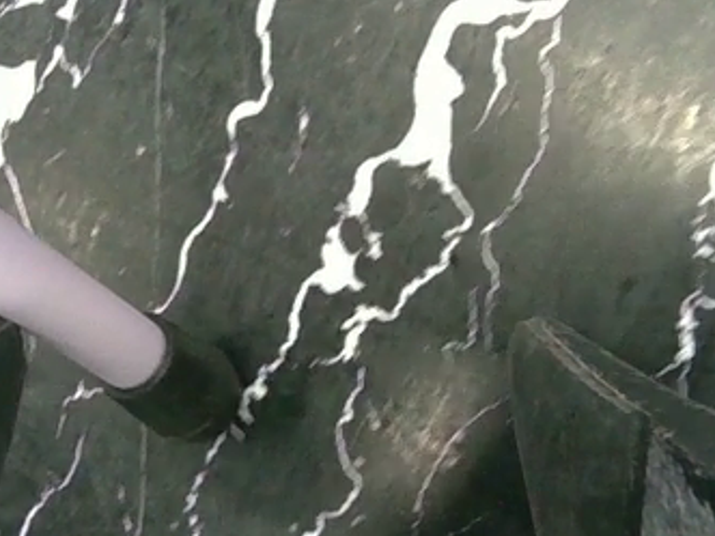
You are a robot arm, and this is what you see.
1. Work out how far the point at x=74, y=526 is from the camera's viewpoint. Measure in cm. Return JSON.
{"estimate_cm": 20.1}
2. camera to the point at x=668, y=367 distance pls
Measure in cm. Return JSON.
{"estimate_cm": 16.2}
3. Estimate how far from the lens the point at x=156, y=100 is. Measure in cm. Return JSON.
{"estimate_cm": 19.1}
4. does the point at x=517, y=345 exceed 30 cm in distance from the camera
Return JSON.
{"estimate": false}
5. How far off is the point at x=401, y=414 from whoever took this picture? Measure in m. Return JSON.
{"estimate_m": 0.177}
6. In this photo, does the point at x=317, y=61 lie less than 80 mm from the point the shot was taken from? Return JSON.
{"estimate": false}
